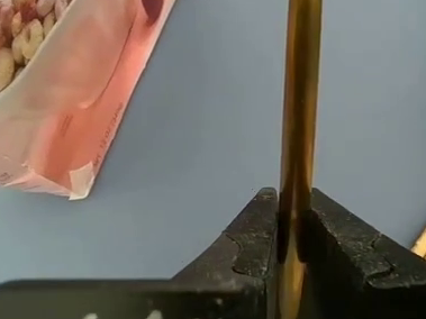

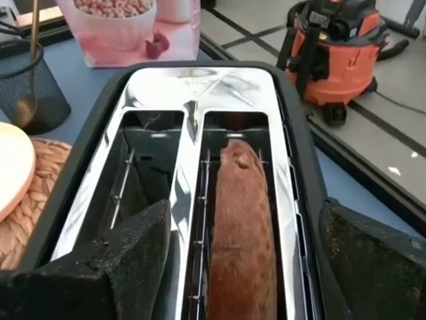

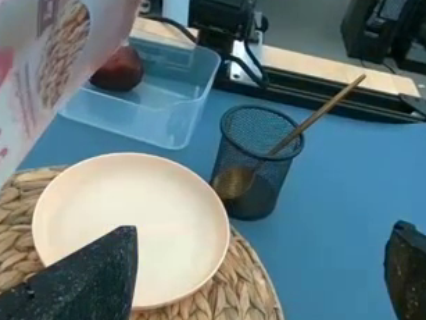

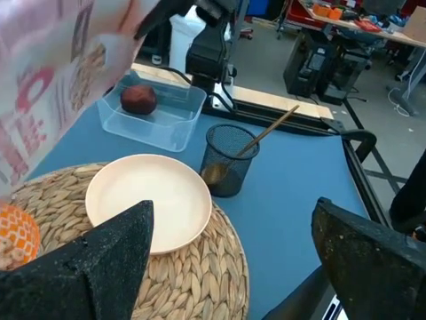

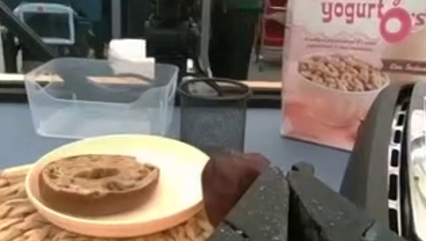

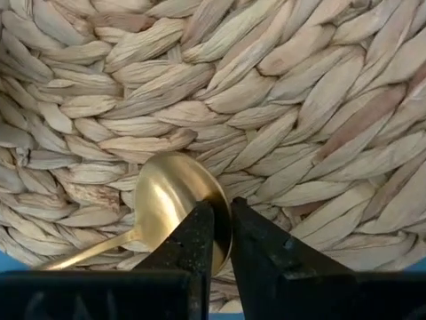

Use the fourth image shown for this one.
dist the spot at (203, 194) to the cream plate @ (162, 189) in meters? 0.07 m
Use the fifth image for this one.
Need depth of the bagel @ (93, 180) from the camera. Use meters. 0.42 m
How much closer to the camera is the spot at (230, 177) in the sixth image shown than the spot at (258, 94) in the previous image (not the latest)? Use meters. 0.67 m
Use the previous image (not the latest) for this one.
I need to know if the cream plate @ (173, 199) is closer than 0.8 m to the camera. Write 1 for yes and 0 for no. 1
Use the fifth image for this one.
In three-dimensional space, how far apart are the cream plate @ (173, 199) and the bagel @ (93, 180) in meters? 0.08 m
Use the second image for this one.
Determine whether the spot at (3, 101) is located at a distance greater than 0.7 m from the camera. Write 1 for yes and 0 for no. 0
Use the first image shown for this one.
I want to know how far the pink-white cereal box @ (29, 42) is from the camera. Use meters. 0.14 m
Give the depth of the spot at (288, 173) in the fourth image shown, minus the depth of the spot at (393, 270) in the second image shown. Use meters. 0.52 m
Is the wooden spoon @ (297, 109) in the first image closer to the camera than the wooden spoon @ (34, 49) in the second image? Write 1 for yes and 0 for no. 1
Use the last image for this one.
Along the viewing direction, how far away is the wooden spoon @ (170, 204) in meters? 0.11 m
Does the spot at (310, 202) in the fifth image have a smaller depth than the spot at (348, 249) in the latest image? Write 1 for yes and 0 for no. 1
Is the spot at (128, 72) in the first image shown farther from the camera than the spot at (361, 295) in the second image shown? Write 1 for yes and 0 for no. 1
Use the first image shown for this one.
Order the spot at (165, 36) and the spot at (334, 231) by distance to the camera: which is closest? the spot at (334, 231)
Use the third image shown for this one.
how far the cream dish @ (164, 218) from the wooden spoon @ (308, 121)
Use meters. 0.18 m
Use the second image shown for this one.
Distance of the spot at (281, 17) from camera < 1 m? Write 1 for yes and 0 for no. 0
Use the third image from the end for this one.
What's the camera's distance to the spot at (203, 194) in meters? 0.45 m
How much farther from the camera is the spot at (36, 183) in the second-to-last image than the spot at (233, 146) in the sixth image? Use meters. 0.30 m
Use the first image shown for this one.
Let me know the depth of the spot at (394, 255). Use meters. 0.06 m
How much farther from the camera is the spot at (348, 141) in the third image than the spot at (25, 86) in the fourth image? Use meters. 0.46 m
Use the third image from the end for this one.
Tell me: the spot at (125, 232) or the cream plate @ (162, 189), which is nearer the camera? the spot at (125, 232)
